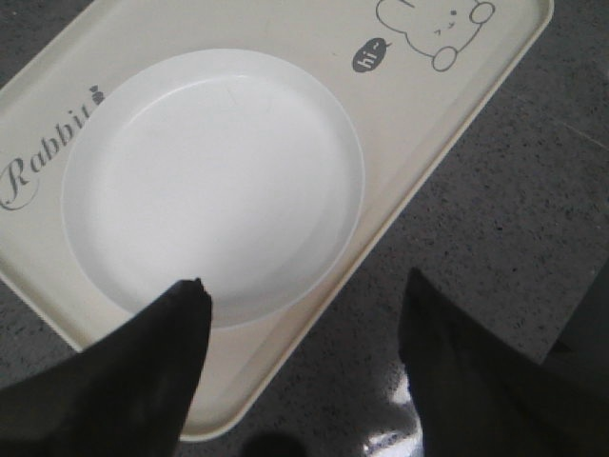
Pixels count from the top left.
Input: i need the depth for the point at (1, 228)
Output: The camera is separated from the point at (1, 228) by 0.302 m.
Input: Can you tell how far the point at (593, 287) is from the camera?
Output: The point at (593, 287) appears at a camera distance of 0.271 m.
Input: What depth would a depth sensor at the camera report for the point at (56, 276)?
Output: From where the picture was taken, the point at (56, 276) is about 0.290 m away.
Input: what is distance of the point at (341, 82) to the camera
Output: The camera's distance to the point at (341, 82) comes out to 0.321 m.
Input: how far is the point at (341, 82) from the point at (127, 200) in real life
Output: The distance separating the point at (127, 200) and the point at (341, 82) is roughly 0.162 m.
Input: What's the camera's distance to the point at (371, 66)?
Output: Seen from the camera, the point at (371, 66) lies at a depth of 0.323 m.
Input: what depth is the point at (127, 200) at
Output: The point at (127, 200) has a depth from the camera of 0.300 m.
